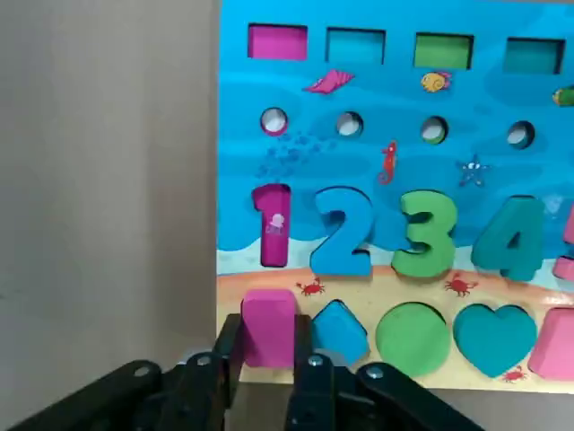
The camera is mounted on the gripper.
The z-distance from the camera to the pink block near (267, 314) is 15.0 cm.
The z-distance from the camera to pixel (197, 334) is 18.0 cm.
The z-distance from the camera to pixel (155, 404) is 9.1 cm.
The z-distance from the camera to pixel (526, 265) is 16.6 cm.
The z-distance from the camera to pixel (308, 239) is 17.0 cm.
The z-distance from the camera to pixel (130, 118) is 16.3 cm.
